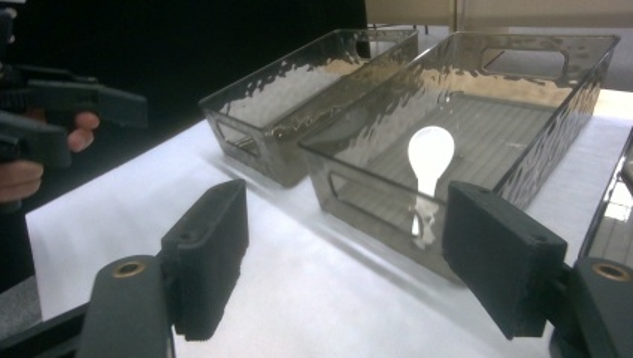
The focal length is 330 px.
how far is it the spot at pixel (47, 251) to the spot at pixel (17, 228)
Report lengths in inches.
42.6
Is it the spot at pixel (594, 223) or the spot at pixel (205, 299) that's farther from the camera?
spot at pixel (594, 223)
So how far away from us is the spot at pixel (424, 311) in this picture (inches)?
8.5
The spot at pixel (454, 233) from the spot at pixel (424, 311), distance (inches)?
5.7
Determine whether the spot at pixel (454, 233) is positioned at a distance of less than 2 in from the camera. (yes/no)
No
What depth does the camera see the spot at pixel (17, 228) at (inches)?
44.7
